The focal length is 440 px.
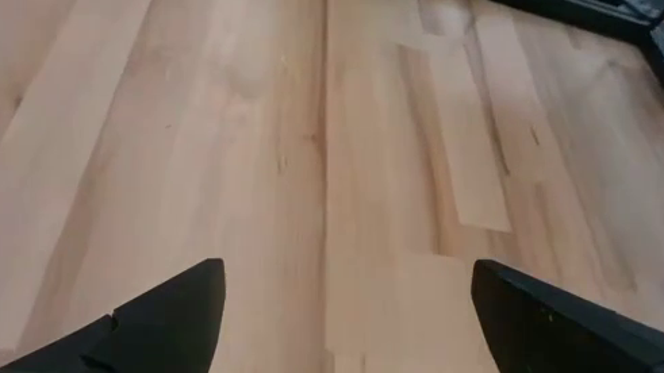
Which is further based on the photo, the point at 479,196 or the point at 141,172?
the point at 479,196

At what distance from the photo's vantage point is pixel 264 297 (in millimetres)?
227

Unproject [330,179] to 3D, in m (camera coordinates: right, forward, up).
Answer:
(-0.001, 0.284, 0.005)

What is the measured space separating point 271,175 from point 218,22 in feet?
0.467

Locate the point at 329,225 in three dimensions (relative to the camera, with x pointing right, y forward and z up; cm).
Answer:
(-0.2, 26.5, -2.3)

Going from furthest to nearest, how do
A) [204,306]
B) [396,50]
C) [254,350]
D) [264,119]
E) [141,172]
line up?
[396,50], [264,119], [141,172], [254,350], [204,306]

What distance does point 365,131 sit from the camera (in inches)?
12.51

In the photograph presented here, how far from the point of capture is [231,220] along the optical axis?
24.5 cm

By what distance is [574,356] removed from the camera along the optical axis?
0.073m

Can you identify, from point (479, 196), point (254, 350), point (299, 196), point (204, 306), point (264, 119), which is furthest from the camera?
point (479, 196)

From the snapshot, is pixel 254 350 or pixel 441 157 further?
pixel 441 157

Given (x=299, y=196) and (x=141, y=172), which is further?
(x=299, y=196)

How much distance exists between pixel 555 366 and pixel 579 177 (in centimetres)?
33.3

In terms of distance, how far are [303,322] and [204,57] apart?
197 mm

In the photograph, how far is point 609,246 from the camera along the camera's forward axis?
33.0 centimetres

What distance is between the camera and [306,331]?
0.736 ft

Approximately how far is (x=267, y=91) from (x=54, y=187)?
14.8 cm

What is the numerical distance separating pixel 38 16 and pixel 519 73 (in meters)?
0.398

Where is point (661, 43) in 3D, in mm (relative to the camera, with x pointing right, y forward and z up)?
(374, 513, 162)

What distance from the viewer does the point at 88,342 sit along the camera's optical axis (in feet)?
0.203

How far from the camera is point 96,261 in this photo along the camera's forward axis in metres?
0.210

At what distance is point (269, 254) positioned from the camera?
0.242 metres

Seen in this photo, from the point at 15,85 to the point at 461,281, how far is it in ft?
0.956
